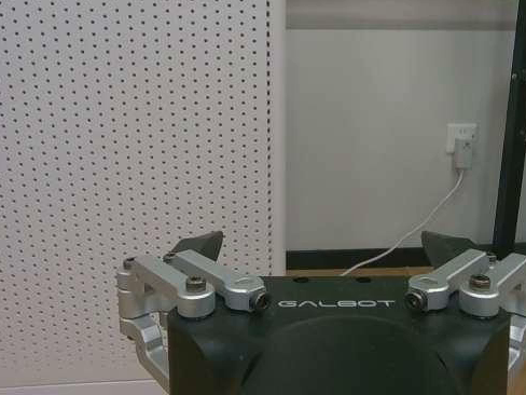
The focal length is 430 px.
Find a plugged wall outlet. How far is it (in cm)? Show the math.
Location: (458, 131)
Endpoints: (447, 138), (475, 138)
Size in pixels = 475 − 447 = 28 px
Real size ≈ 7.9 cm
Distance = focal length × real size / size in pixels = 430 × 7.9 / 28 = 121.3 cm
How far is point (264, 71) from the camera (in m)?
0.611
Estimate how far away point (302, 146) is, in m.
1.175
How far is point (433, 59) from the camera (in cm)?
114.7
